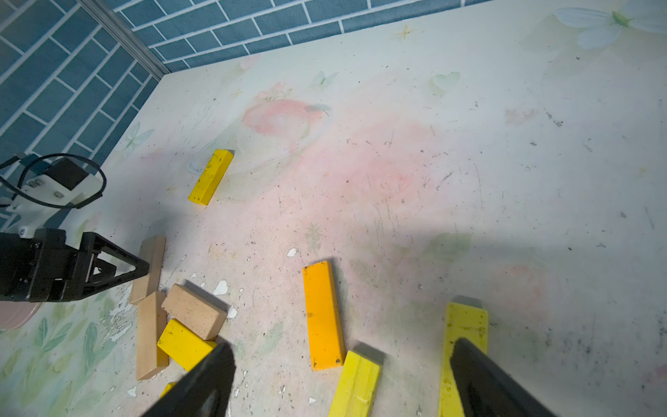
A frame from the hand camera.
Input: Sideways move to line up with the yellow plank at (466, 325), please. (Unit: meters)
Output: Right: 0.102 m.
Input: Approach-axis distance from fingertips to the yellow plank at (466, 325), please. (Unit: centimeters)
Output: Approximately 6.8 cm.
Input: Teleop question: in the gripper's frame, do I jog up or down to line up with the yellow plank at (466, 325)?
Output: Down.
